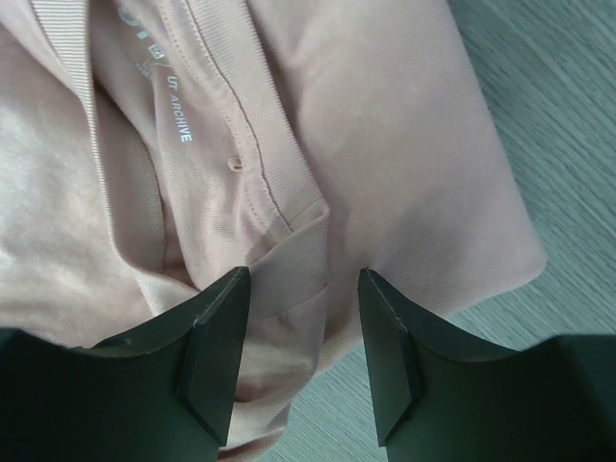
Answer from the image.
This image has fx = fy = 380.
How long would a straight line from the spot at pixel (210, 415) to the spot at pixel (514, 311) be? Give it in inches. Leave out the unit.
5.5

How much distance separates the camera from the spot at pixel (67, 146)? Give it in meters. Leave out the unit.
0.137

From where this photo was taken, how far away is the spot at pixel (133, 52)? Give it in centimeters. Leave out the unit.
12.9

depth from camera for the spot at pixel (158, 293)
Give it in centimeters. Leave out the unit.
15.9

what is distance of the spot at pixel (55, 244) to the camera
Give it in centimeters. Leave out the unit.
14.9

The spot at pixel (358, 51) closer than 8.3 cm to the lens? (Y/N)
N

